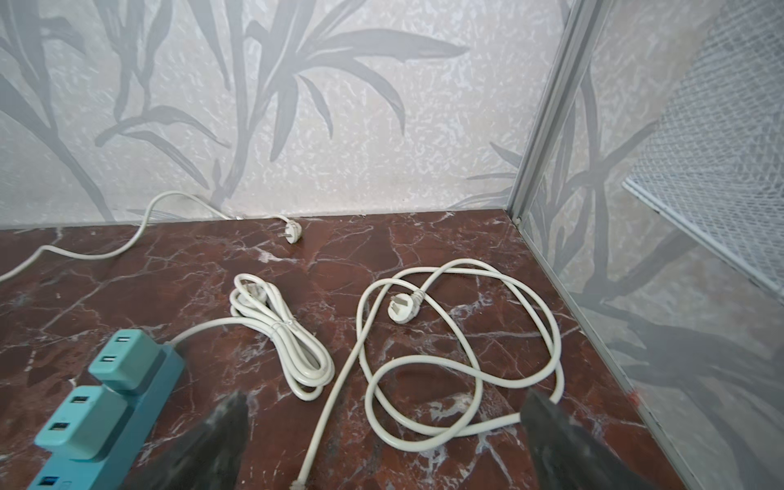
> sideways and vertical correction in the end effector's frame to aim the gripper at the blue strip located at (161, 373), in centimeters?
Left 23.2 centimeters, down 15.1 centimeters
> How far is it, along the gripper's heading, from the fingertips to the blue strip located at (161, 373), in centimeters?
13.8 centimeters
